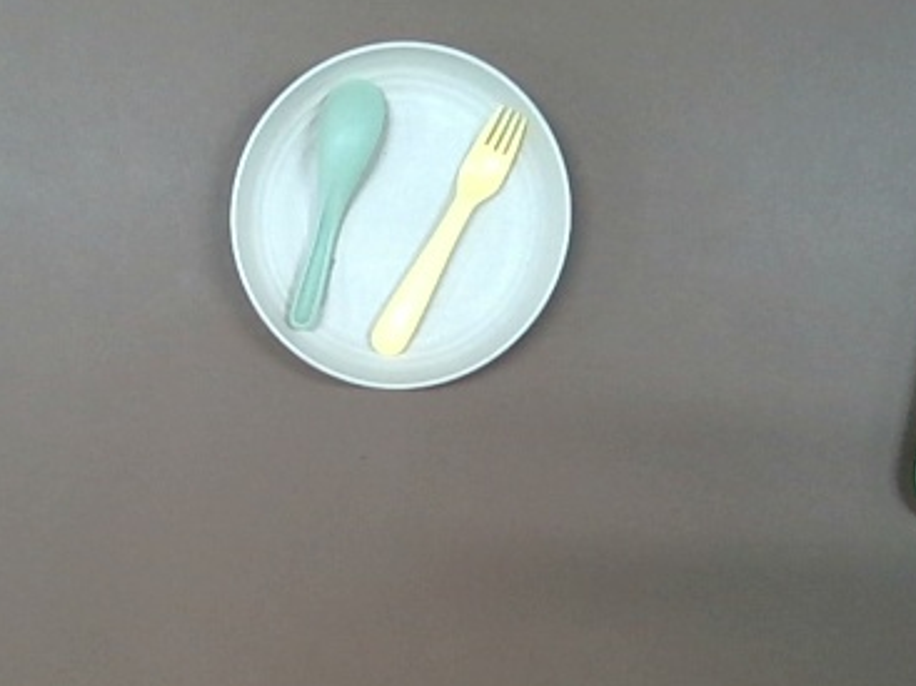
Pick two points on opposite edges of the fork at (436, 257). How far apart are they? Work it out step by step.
Physical span: about 16.2 cm
Edge pixels: (384, 355), (515, 111)
Span in the image = sqrt((515 - 384)^2 + (355 - 111)^2) = 277 px
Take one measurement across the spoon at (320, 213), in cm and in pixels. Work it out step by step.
Physical span: about 14.5 cm
Edge pixels: (287, 315), (365, 81)
Span in the image = sqrt((365 - 287)^2 + (315 - 81)^2) = 247 px
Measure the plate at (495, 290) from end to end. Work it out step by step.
Physical span: about 20.2 cm
Edge pixels: (400, 43), (400, 387)
Span in the image = 387 - 43 = 344 px
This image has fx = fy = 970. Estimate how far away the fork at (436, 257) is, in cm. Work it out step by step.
Distance from the camera = focal length * physical span / span in the image = 970 * 16.2 / 277 = 56.7 cm
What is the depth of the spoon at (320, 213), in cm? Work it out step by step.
Distance from the camera = focal length * physical span / span in the image = 970 * 14.5 / 247 = 56.9 cm
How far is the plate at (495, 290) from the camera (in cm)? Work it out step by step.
Distance from the camera = focal length * physical span / span in the image = 970 * 20.2 / 344 = 57.0 cm
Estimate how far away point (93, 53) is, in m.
0.578
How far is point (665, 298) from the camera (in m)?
0.589
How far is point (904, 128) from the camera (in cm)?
56.3
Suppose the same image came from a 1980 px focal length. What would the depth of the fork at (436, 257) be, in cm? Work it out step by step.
Distance from the camera = focal length * physical span / span in the image = 1980 * 16.2 / 277 = 115.8 cm
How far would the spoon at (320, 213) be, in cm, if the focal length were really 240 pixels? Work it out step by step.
Distance from the camera = focal length * physical span / span in the image = 240 * 14.5 / 247 = 14.1 cm
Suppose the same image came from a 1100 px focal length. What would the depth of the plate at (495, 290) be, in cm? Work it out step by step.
Distance from the camera = focal length * physical span / span in the image = 1100 * 20.2 / 344 = 64.6 cm
